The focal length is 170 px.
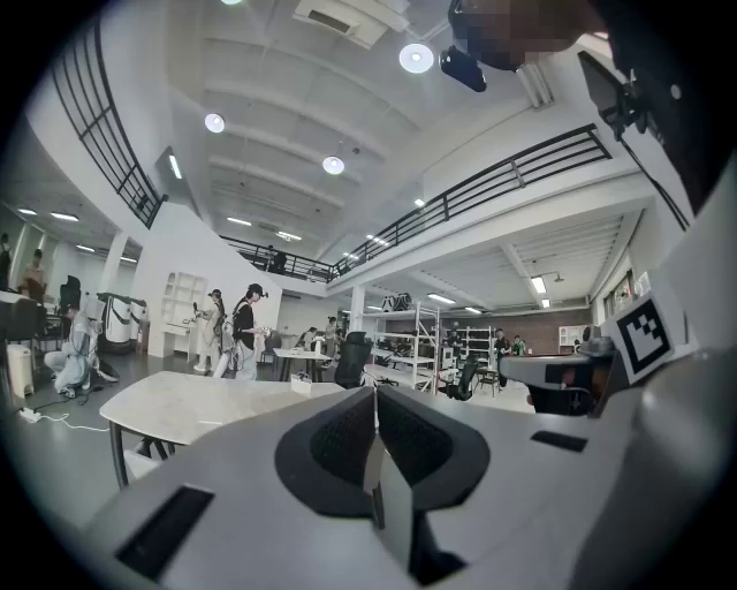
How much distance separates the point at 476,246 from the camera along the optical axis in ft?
6.921

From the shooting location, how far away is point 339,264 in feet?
21.264

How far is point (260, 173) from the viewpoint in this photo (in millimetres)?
4704

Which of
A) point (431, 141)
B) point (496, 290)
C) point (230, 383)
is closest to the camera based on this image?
point (230, 383)

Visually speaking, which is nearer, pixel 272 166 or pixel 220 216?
pixel 272 166

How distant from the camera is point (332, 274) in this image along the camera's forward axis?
665.5 centimetres

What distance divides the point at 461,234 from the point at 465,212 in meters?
0.459

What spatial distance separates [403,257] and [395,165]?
309.6cm

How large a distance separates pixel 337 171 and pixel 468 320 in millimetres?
6898

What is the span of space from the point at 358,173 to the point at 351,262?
9.944 feet

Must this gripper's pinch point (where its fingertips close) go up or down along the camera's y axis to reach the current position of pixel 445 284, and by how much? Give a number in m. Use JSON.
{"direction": "up", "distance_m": 0.362}

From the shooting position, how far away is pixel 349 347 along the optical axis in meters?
2.135

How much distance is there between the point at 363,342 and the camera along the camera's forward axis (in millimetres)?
2036

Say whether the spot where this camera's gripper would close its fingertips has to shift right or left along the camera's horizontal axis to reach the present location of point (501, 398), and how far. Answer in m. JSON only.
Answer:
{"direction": "right", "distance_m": 3.219}

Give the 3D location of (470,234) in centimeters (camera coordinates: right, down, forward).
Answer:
(140.9, -86.2, 214.8)

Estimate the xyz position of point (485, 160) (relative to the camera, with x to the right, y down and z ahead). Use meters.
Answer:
(2.054, -2.404, 2.260)

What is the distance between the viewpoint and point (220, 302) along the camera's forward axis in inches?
135.78

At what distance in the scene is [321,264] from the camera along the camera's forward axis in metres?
6.487

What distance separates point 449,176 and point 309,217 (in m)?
6.180

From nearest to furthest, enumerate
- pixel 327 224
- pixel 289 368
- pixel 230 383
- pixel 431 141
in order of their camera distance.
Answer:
pixel 230 383 → pixel 289 368 → pixel 431 141 → pixel 327 224

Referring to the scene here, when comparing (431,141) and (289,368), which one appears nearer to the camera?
(289,368)

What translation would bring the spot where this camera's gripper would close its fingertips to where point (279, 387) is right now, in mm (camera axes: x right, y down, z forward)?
(-560, 509, 812)

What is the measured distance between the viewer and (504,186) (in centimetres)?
199.9

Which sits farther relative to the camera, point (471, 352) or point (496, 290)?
point (471, 352)

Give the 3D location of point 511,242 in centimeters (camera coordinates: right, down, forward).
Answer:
(188.9, -71.2, 186.7)

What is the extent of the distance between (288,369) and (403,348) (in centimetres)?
200.2

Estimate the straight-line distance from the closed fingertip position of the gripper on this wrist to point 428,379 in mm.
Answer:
3178
